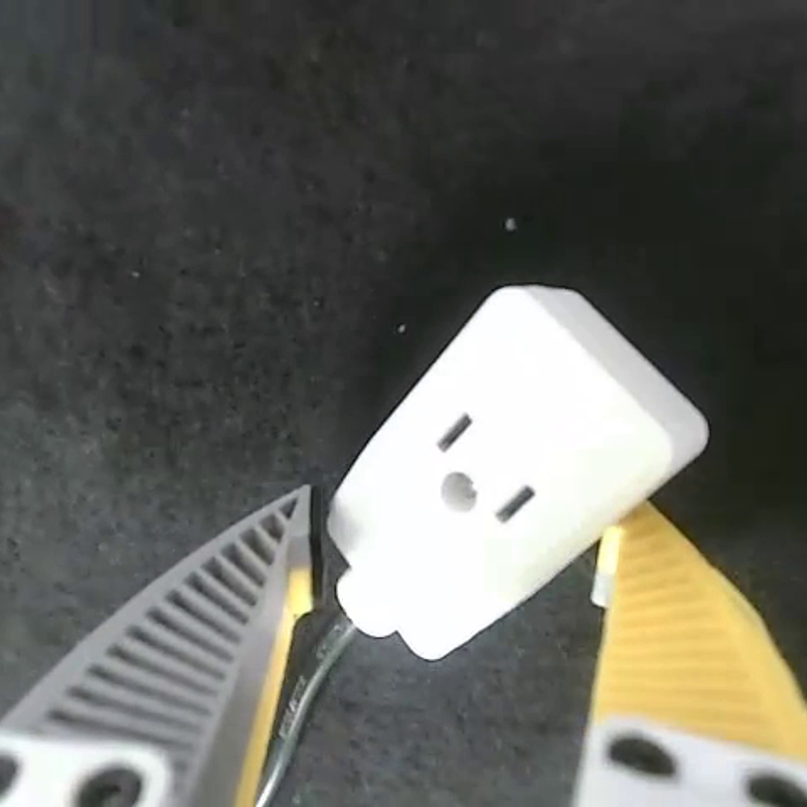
What does the white corded block at (542, 427) measure across (cm)? A rough figure will do.
3 centimeters.
